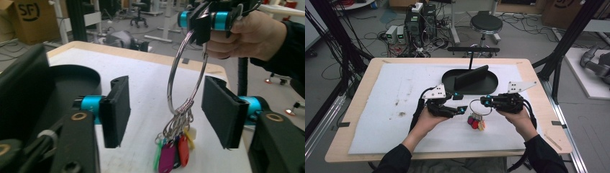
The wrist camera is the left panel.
How far does the camera sit from the point at (85,116)? Round it. Don't use digits. six centimetres
does the camera sit more than 10 centimetres from the point at (69,107) yep
Say the depth of the point at (242,150). Round it. Don't use digits. twenty-four centimetres
Which is closer: the point at (269,112), the point at (66,27)? the point at (269,112)
Range to the point at (85,125)? Round it. Don't use digits. six centimetres
Guess how far the point at (119,120) is from the lens. Round it. Don't use digits. eight centimetres
